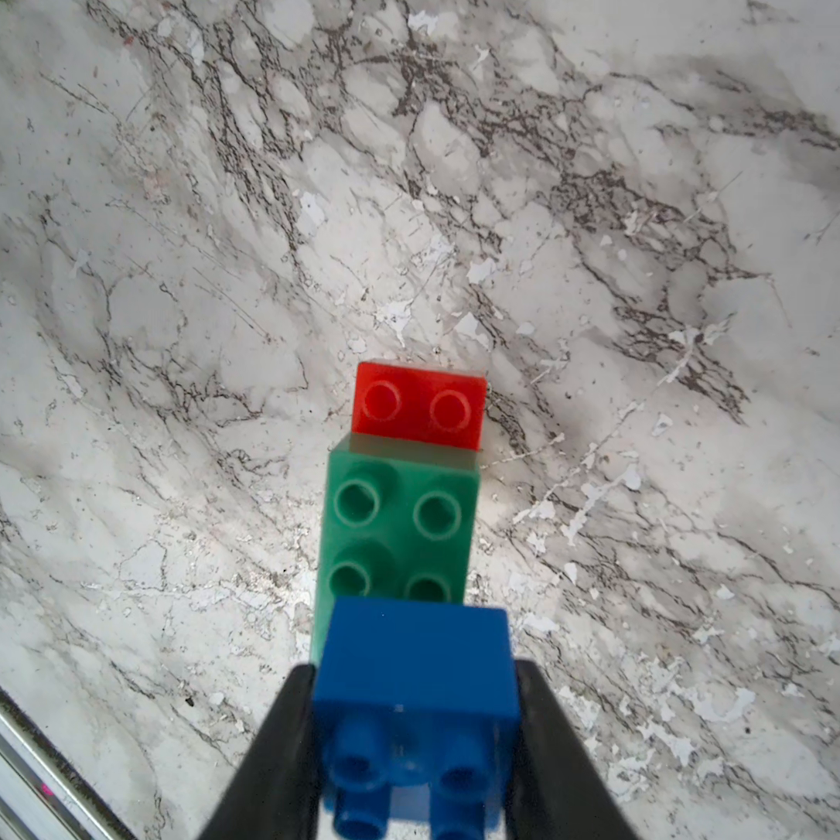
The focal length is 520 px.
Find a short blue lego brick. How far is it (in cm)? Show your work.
Location: (418, 685)
Opposite edges: (314, 715), (515, 735)
Apparent size = sqrt((515 - 314)**2 + (735 - 715)**2) = 202 px
True size ~ 3.1 cm
Depth = focal length * true size / apparent size = 520 * 3.1 / 202 = 8.0 cm
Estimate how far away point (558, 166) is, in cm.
22.0
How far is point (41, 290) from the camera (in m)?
0.27
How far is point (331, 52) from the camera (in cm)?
23.0
